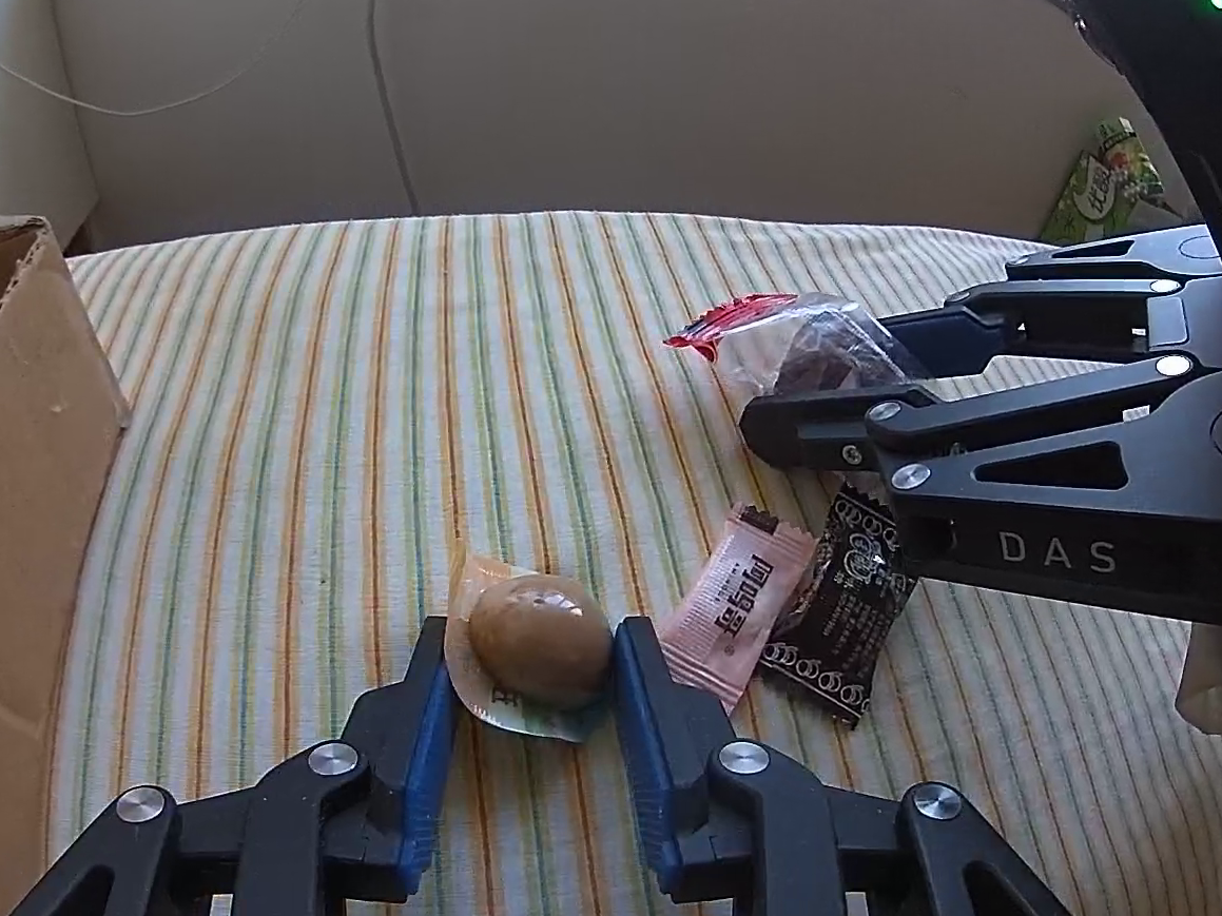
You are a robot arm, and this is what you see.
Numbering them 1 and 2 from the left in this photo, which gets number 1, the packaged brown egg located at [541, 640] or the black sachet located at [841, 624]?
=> The packaged brown egg
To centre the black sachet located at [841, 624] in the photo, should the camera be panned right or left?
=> Right
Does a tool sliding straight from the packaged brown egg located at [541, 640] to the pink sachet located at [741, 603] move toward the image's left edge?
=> No
